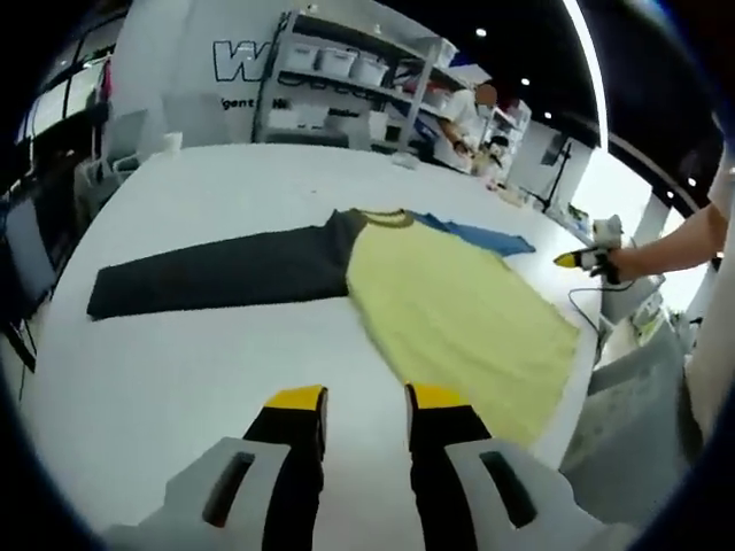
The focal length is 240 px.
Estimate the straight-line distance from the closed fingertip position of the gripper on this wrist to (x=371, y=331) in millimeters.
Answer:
107

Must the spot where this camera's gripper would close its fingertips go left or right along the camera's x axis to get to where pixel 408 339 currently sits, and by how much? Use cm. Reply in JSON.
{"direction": "right", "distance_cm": 3.8}

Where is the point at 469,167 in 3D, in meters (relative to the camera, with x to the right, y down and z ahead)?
(0.699, -0.779, 1.541)

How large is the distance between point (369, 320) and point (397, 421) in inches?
4.08

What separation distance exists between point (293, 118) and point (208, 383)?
7.046 feet

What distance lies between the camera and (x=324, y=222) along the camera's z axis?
383mm

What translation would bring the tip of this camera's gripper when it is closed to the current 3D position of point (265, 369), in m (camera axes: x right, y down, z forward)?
(-0.082, 0.024, 0.046)

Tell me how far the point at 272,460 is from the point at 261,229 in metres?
0.324

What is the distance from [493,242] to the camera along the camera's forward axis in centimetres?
53.3

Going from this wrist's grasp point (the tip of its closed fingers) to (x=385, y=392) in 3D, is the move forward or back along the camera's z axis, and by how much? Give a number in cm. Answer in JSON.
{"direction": "forward", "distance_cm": 6.0}

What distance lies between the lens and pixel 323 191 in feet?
1.629

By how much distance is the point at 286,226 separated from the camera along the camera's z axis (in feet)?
1.123

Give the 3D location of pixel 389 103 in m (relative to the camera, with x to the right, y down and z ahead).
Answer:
(0.225, -2.179, 2.549)

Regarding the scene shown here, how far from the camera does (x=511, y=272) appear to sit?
0.432 m

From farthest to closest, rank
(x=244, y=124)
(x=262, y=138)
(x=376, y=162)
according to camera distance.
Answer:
(x=244, y=124) > (x=262, y=138) > (x=376, y=162)

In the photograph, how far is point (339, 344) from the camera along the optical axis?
21.0 cm

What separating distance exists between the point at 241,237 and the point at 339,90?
275.6 centimetres

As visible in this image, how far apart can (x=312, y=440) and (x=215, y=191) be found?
48.3 cm

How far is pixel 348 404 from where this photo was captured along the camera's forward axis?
167 millimetres

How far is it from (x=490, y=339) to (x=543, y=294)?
259mm

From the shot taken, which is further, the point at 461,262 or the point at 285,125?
the point at 285,125

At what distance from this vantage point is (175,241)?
245 millimetres

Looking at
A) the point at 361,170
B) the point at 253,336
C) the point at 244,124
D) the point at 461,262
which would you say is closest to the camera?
the point at 253,336

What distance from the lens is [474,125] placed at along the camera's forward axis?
4.556 feet

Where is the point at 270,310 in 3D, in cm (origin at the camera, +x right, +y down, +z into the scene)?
(-9.7, 3.4, 21.7)

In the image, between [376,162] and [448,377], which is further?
[376,162]
